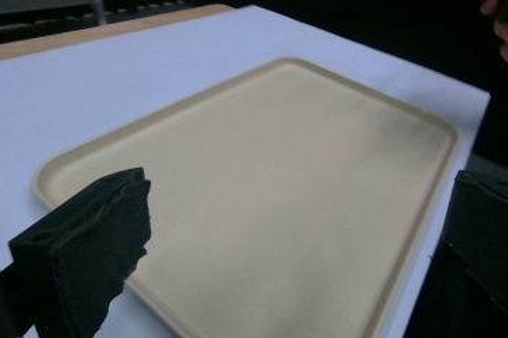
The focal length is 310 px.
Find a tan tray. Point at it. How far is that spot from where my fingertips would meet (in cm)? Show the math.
Where the fingertips would meet: at (294, 189), depth ≈ 11.4 cm
Tan tray: at (294, 162), depth ≈ 30.0 cm
Ahead = object depth − fingertip depth = 30.0 − 11.4 = 18.6 cm
Right of the fingertips ≈ 1.6 cm
Down from the fingertips ≈ -1.4 cm
Distance = √(ahead² + right² + down²) = √(18.6² + 1.6² + (-1.4)²) = 18.7 cm
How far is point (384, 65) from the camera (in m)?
0.528
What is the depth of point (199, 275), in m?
0.200
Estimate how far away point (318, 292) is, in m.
0.204
